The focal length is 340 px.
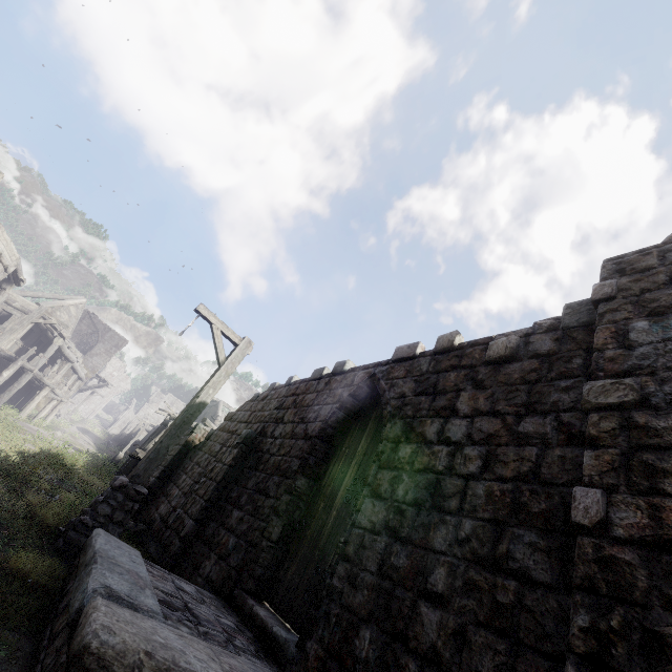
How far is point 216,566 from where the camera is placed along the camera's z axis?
6.19 m

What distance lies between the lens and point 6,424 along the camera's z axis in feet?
40.0

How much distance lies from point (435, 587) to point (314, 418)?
14.4ft

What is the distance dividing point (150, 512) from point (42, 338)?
20.6 meters

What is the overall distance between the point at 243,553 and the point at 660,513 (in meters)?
5.97

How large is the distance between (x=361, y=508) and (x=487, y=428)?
6.60 feet

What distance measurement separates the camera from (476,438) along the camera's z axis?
4.07 meters

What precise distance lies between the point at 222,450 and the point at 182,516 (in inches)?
69.0

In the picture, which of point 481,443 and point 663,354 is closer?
point 663,354

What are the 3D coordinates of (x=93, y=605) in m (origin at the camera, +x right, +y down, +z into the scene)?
(-1.85, 2.06, 2.57)

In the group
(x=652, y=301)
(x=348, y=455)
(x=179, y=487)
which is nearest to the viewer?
(x=652, y=301)

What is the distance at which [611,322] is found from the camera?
3.47 meters

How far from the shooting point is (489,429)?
158 inches

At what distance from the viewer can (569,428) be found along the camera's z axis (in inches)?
132

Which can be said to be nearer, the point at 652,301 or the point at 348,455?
the point at 652,301

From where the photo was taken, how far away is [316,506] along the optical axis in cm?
589

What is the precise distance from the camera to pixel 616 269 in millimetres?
3916

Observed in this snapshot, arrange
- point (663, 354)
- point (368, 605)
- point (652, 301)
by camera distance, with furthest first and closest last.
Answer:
point (368, 605) → point (652, 301) → point (663, 354)

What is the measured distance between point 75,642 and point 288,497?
13.1 ft

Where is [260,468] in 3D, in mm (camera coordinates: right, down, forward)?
(-1686, 2983, 7547)

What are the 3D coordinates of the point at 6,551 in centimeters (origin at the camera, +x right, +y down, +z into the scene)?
(-414, 272, 423)

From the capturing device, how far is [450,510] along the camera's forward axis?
3.66 meters
